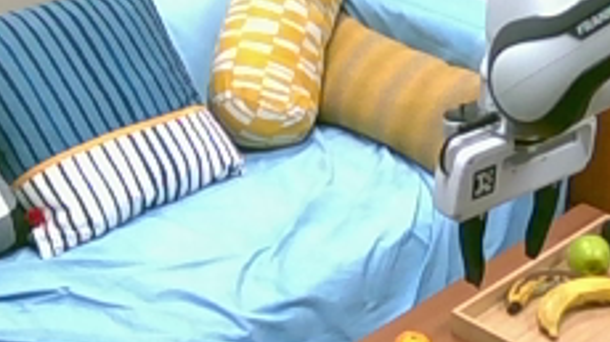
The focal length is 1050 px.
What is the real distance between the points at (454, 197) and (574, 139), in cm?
16.7
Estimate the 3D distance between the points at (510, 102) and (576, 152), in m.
0.25
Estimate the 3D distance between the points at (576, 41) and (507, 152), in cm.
22.0
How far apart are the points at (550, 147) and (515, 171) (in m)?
0.05
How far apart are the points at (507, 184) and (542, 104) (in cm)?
20.2
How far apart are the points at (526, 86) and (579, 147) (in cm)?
26.3
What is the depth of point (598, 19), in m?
0.79
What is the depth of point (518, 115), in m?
0.86
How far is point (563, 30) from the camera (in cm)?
81.1
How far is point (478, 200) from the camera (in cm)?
102.3
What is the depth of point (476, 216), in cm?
104.3
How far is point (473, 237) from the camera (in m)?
1.06
